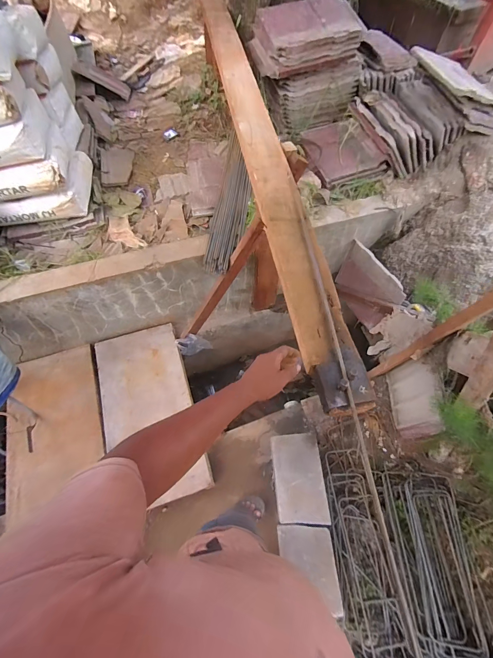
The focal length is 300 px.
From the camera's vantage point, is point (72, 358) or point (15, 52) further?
point (72, 358)

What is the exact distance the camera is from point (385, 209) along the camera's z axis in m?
1.41

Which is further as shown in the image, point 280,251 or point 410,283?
point 410,283

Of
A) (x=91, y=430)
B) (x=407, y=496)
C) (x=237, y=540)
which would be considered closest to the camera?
(x=237, y=540)

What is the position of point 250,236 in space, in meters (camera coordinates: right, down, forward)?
(0.015, -0.352, 1.133)

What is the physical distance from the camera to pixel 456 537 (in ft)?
3.52

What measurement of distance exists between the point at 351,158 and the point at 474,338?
1.03 metres

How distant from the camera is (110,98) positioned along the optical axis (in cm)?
184.9

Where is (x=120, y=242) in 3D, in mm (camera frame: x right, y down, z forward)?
(-573, -391, 1358)

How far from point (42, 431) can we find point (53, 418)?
6.4cm

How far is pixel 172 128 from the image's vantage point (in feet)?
5.73

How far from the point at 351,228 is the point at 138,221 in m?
1.02

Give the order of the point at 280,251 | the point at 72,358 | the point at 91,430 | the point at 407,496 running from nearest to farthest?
the point at 280,251
the point at 407,496
the point at 91,430
the point at 72,358

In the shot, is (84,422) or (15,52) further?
(84,422)

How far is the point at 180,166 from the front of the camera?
1585mm

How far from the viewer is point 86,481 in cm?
32.2

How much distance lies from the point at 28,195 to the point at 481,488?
2.10 meters

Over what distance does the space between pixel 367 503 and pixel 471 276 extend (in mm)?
1022

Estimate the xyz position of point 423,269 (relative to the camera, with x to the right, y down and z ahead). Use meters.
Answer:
(0.807, -0.271, 1.363)

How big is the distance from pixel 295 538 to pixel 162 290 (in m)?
1.17

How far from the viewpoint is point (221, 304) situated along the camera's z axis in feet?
5.49

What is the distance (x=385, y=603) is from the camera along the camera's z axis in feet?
3.36

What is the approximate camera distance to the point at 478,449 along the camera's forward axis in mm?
879
